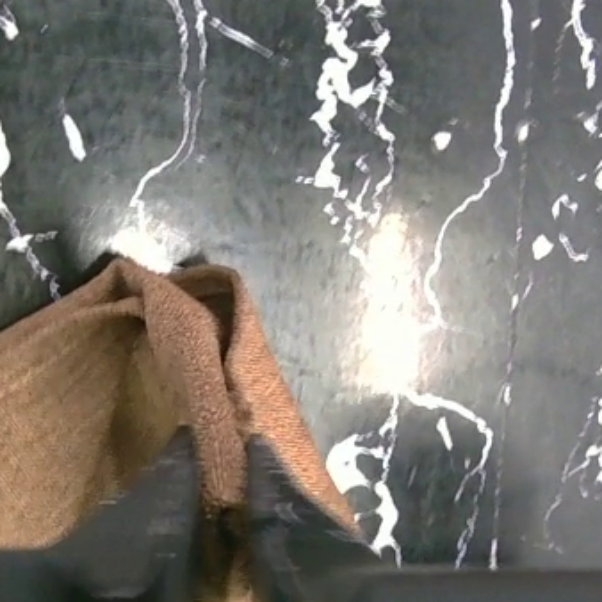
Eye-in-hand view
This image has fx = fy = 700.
[request] Is the cloth at pixel (9, 435) on the gripper's right or left side?
[reply] My answer: left.
[request] Ignoring left-right and up-down, how far ahead of the fingers along the approach axis is the cloth at pixel (9, 435) (metres)?
[reply] Still 0.015 metres.
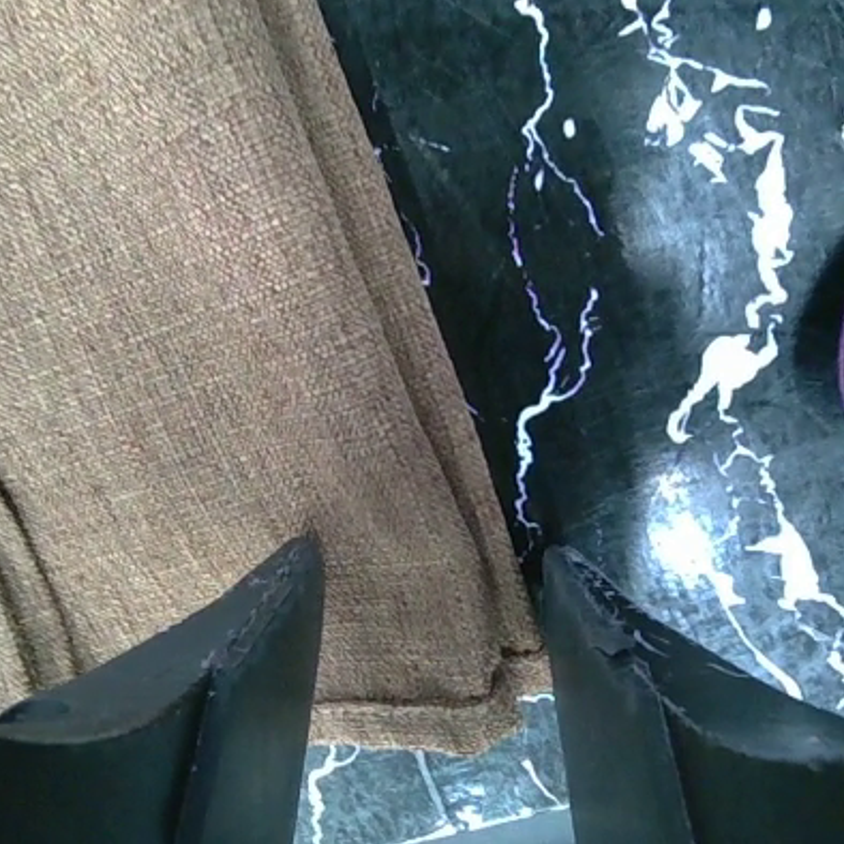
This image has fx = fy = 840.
[request] Is the fabric at pixel (99, 341) on the gripper's right or left side?
[reply] My answer: left.
[request] Ignoring left-right and up-down, how far ahead of the fingers along the approach axis is the fabric at pixel (99, 341) (metres)?
[reply] Still 0.022 metres.
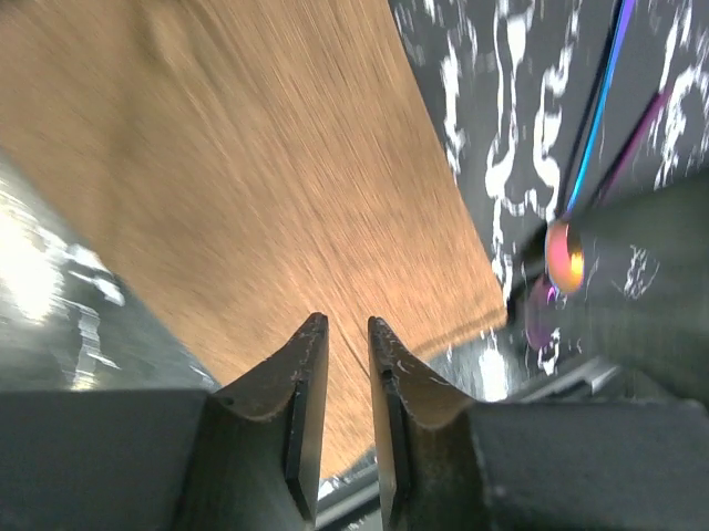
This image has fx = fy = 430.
[request] Is the fabric at pixel (242, 154) on the gripper's right or left side?
[reply] My answer: left.
[request] Ignoring left-right and up-down, how far ahead of the fingers along the approach axis is the fabric at pixel (242, 154) (metres)?
[reply] Still 0.079 metres.
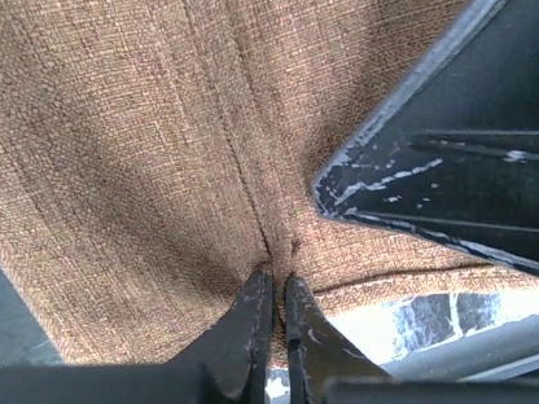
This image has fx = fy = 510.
[request] Is the fabric at pixel (127, 83) on the gripper's right or left side?
[reply] My answer: left.
[request] Ignoring left-right and up-down, how far ahead of the fingers along the approach axis is the fabric at pixel (127, 83) (metres)?
[reply] Still 0.019 metres.
